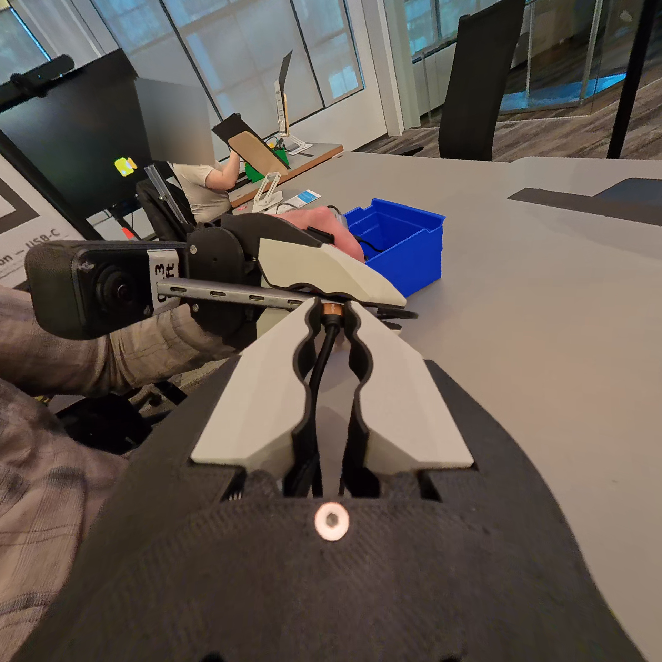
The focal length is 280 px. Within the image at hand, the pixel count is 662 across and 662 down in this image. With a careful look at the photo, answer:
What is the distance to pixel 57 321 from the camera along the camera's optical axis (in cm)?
11.7

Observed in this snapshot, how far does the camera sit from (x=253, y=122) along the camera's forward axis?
4210mm

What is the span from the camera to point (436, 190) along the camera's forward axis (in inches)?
29.12

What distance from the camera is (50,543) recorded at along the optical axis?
0.204 metres

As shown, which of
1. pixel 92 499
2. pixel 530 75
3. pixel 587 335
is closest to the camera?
pixel 92 499

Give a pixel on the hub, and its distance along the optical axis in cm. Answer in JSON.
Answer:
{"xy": [232, 295], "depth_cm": 15.7}

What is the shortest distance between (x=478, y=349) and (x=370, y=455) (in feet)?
1.037

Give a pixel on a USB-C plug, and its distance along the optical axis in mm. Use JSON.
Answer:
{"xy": [331, 309], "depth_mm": 145}

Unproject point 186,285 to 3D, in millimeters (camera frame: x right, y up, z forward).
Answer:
(-84, 26, 161)

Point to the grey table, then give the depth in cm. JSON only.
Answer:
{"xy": [537, 322], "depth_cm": 33.5}

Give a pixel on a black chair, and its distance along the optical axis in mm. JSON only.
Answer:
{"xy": [476, 82], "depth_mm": 986}

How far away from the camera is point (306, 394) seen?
0.080 meters

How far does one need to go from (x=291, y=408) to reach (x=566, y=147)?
123.68 inches

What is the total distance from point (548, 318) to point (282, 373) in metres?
0.371

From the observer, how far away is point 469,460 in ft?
0.210

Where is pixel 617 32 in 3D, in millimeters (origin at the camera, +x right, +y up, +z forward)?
(2796, 2910, 2711)

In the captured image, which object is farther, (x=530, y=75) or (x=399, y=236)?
(x=530, y=75)

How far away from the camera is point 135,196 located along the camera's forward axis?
3031 mm

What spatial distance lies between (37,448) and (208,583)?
340mm

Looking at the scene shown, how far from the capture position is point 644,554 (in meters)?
0.181

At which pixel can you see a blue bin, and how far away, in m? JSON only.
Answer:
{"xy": [401, 247], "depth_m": 0.389}

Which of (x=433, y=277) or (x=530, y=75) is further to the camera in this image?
(x=530, y=75)
